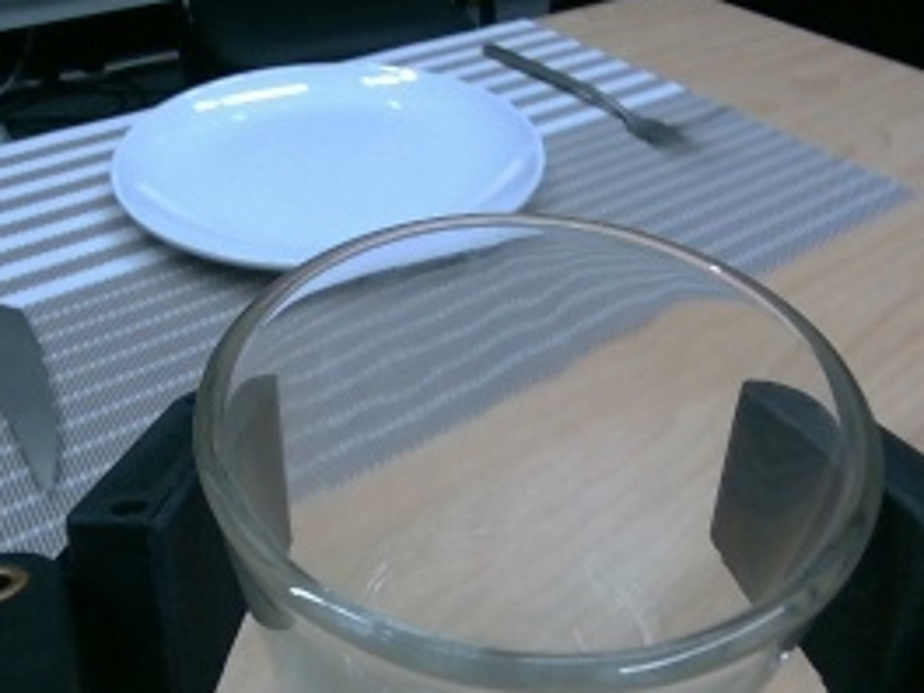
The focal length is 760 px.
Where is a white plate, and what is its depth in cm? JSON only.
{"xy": [302, 155], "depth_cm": 37.7}
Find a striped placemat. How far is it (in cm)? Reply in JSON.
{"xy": [131, 306], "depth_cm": 30.2}
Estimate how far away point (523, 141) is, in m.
0.37
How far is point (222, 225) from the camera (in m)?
0.33
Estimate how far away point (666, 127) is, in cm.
42.5
